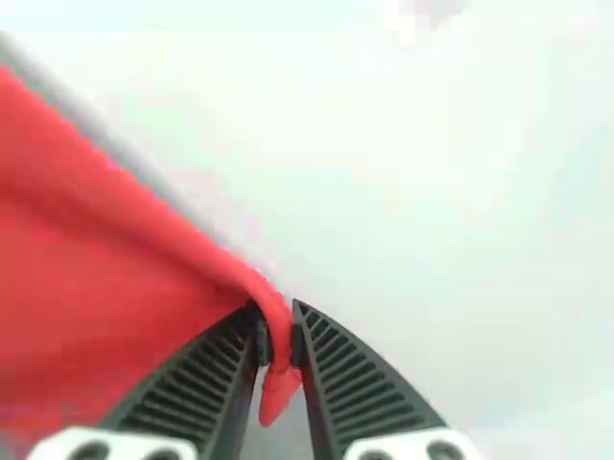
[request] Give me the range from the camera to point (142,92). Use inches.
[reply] 17.5 in
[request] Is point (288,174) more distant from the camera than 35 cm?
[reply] yep
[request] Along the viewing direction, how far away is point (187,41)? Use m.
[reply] 0.440 m
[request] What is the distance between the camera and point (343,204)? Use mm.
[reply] 483 mm
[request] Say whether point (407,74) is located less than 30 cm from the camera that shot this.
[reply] nope
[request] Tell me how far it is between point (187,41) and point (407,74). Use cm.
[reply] 22.5 cm
